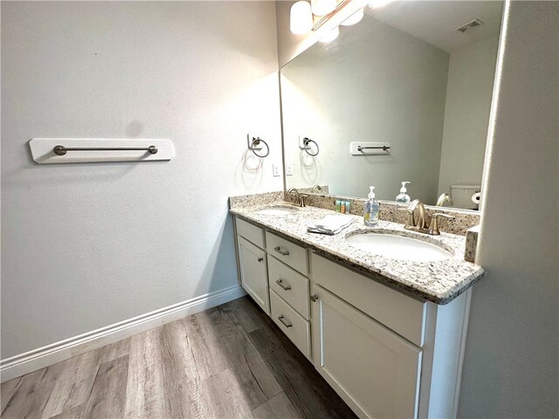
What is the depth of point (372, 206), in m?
1.137
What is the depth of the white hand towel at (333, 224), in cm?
107.4
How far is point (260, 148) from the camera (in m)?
1.741
